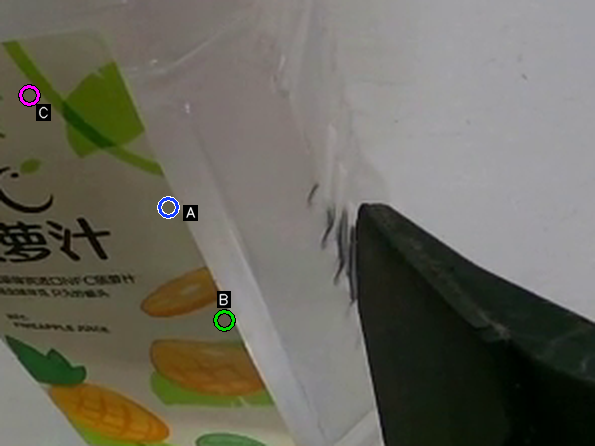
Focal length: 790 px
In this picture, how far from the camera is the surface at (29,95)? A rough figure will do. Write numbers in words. Ten centimetres.
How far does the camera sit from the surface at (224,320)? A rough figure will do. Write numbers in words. Fourteen centimetres.
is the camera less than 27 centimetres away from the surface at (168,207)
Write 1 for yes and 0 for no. 1
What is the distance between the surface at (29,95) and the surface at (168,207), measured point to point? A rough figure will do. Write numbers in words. Three centimetres.
